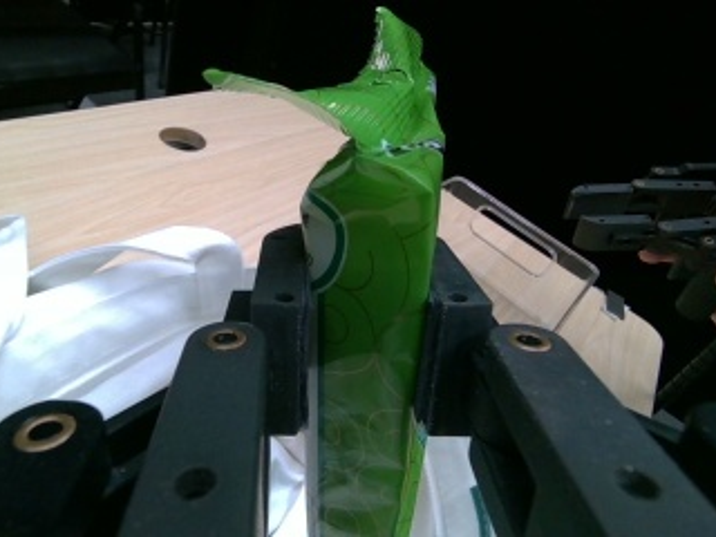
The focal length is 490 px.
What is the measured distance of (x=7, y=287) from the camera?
202 millimetres

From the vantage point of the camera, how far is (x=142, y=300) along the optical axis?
226mm

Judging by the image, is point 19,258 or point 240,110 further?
point 240,110

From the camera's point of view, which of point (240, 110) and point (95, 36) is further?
point (95, 36)

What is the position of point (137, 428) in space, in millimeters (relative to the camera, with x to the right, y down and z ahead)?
(-32, 24, 69)

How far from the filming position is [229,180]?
1.577 feet

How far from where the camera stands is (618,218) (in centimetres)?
31.8

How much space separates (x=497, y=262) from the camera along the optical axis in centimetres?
53.1

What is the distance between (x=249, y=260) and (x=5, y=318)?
223 mm

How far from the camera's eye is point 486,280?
49.9 centimetres

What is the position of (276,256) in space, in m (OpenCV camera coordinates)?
(-0.016, -0.002, 0.096)

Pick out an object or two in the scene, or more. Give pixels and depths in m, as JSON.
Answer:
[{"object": "packet", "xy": [374, 294], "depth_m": 0.085}]

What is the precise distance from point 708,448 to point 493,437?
0.03 meters

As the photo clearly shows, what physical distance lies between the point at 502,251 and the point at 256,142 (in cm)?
30.5

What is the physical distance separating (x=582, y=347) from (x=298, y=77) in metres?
1.23

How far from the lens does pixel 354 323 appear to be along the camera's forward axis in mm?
88

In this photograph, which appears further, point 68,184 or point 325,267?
point 68,184

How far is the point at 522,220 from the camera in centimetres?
46.1
